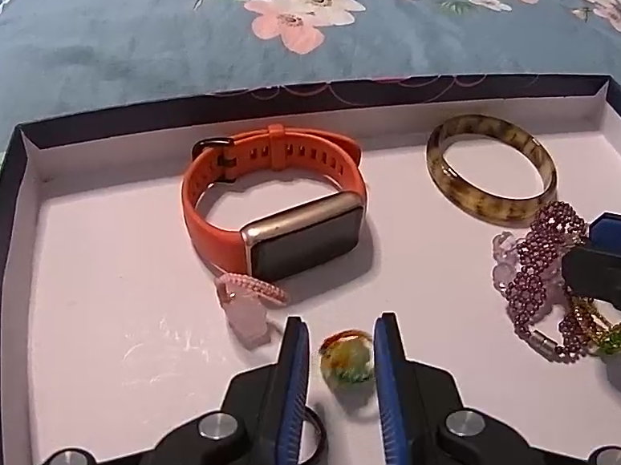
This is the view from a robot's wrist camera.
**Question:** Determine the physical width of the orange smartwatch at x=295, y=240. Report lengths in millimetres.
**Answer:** Around 64 millimetres

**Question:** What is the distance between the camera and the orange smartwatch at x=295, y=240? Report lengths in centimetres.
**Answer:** Around 15.7 centimetres

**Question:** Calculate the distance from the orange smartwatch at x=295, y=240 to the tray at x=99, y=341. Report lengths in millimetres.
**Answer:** Around 74 millimetres

